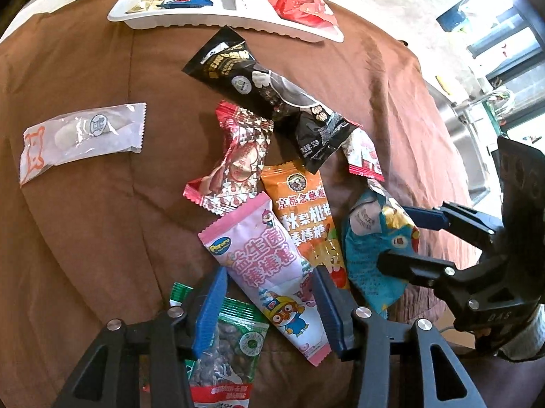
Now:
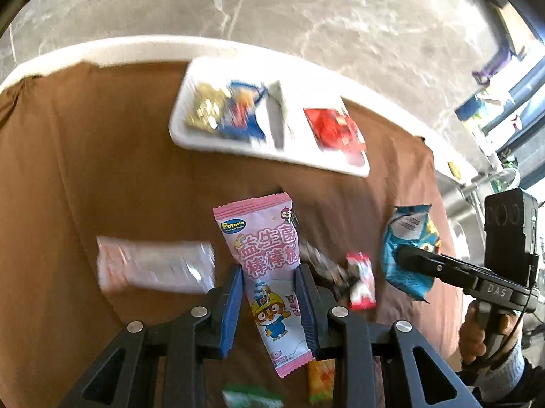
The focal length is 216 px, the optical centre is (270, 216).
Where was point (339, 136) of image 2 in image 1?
[302, 7]
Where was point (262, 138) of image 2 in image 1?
[209, 4]
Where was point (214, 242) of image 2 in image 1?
[149, 97]
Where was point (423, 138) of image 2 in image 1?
[405, 42]
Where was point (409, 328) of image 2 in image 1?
on the gripper
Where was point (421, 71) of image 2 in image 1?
out of view
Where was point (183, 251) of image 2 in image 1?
[109, 110]
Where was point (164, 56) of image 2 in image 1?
out of view
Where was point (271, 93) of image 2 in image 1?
out of view
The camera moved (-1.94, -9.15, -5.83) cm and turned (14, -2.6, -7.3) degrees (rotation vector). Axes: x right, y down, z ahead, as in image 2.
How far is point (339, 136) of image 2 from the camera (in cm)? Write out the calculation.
In image 1: (302, 7)
Lens distortion: too large to triangulate
Depth ≈ 28.2 cm
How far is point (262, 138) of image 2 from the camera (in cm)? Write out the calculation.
In image 1: (209, 4)
Lens distortion: too large to triangulate
Depth ≈ 23.6 cm
